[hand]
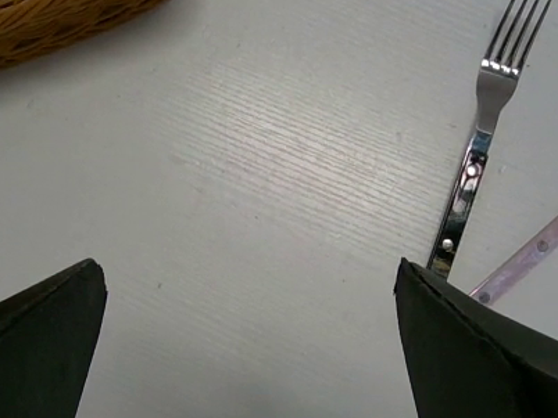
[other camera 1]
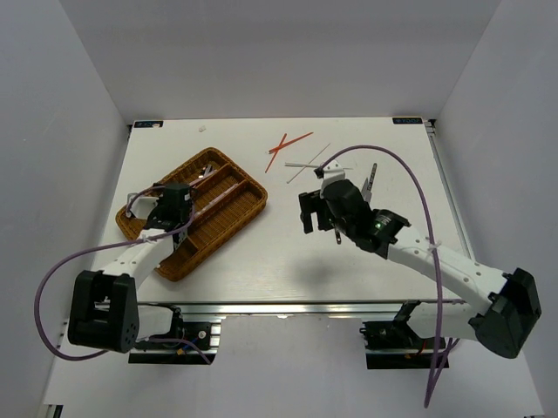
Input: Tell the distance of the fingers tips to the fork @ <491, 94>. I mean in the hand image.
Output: Approximately 24.7 cm.
